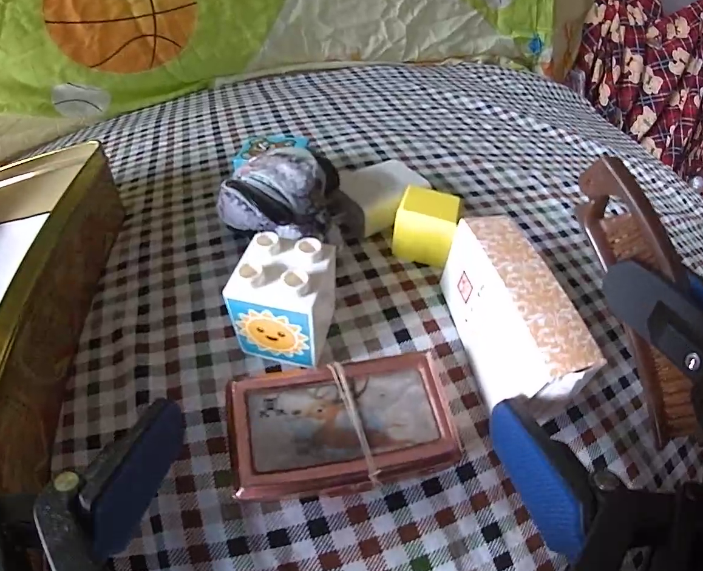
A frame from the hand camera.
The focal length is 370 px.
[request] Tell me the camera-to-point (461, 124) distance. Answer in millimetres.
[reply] About 315 mm
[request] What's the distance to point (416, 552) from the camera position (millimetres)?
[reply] About 95 mm
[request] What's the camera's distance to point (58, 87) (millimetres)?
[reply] About 252 mm
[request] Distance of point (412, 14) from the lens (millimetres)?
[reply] About 374 mm
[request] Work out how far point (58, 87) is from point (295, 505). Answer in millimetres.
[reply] About 423 mm
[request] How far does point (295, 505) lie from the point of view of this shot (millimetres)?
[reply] About 106 mm
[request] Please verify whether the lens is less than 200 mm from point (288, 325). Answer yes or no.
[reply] Yes
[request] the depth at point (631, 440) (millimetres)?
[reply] About 118 mm
